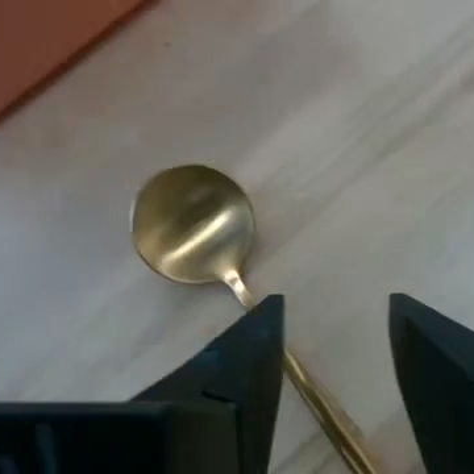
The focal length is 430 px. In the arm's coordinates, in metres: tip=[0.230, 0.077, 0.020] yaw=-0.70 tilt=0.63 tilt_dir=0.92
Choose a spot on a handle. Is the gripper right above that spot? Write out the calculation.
Handle: at (329, 414)
Where the gripper would land: (336, 326)
Gap right in the picture ≈ -0.003 m
Gap up in the picture ≈ -0.027 m
Picture right, in the arm's axes = (cos(yaw), sin(yaw)) = (cos(-0.70), sin(-0.70)) = (0.765, -0.644)
Picture up, in the arm's axes = (-sin(yaw), cos(yaw)) = (0.644, 0.765)
Move = gap right × picture right + gap up × picture up = -0.003 × (0.765, -0.644) + (-0.027) × (0.644, 0.765) = (-0.020, -0.019) m
Goal = tip + move = (0.230, 0.077) + (-0.020, -0.019) = (0.210, 0.058) m
Length of the move = √((-0.020)² + (-0.019)²) = 0.028 m
Lined up (within 0.02 m)? 0.028 ≥ 0.02, so no
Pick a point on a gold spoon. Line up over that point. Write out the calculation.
Gold spoon: at (191, 219)
Where the gripper would land: (336, 326)
Gap right in the picture ≈ -0.048 m
Gap up in the picture ≈ 0.034 m
Picture right, in the arm's axes = (cos(yaw), sin(yaw)) = (cos(-0.70), sin(-0.70)) = (0.765, -0.644)
Picture up, in the arm's axes = (-sin(yaw), cos(yaw)) = (0.644, 0.765)
Move = gap right × picture right + gap up × picture up = -0.048 × (0.765, -0.644) + 0.034 × (0.644, 0.765) = (-0.015, 0.057) m
Goal = tip + move = (0.230, 0.077) + (-0.015, 0.057) = (0.215, 0.134) m
Length of the move = √((-0.015)² + 0.057²) = 0.059 m
Already lined up (within 0.02 m)? 0.059 ≥ 0.02, so no
